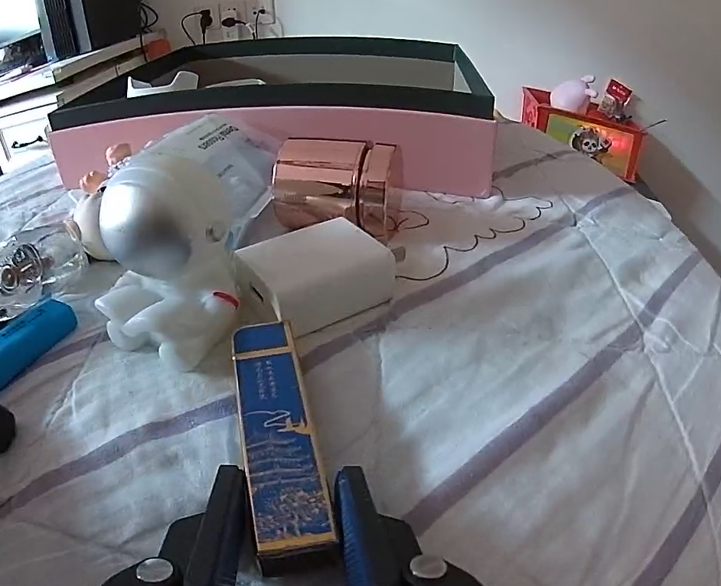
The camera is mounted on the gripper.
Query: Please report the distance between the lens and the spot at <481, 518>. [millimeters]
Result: 109 millimeters
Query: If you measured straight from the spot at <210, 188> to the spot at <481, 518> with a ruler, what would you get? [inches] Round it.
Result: 5 inches
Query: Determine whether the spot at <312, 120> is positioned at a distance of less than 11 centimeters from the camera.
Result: nope
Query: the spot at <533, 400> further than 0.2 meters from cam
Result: nope
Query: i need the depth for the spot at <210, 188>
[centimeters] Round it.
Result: 14 centimeters
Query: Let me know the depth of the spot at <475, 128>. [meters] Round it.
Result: 0.24 meters
